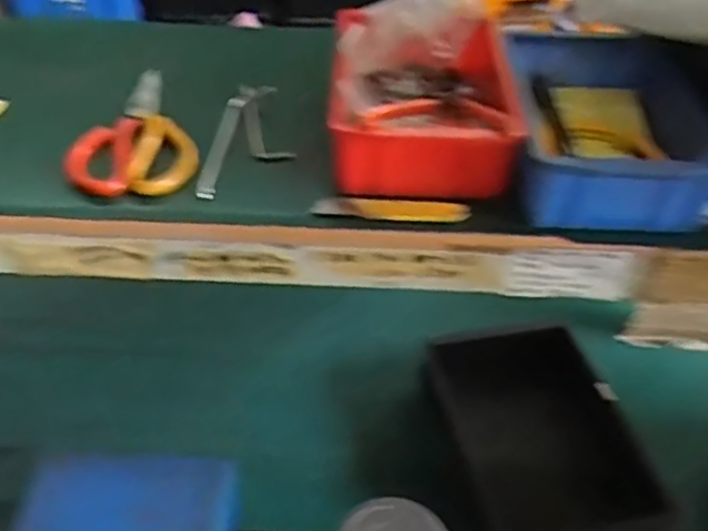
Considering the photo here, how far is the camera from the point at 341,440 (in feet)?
2.883

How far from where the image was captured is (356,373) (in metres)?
0.886

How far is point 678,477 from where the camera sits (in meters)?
0.855

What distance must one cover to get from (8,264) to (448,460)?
21.80 inches

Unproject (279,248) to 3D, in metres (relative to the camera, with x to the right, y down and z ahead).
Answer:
(-0.054, -0.012, 0.515)

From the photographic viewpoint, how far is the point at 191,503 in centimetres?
47.2

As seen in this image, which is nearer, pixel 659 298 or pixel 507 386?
pixel 659 298

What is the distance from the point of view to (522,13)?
2.292 metres

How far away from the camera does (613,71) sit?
0.618 meters

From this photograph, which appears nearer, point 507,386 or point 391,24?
point 391,24

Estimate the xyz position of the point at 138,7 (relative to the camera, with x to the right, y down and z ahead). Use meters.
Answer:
(-0.784, -0.938, 2.624)

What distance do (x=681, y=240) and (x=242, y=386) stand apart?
556mm

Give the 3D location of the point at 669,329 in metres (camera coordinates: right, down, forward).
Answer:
(0.250, 0.051, 0.582)

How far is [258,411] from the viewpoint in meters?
0.891

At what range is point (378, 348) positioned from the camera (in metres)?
0.881

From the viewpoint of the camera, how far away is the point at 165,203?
0.523 m

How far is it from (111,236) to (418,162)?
0.739 feet

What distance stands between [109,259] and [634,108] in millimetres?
424

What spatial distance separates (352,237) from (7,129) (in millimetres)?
650

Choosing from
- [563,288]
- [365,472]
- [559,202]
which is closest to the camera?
[559,202]

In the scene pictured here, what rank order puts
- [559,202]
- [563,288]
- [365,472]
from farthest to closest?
[365,472], [563,288], [559,202]

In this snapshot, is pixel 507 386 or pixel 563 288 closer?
pixel 563 288

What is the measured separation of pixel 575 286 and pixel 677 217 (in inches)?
3.30
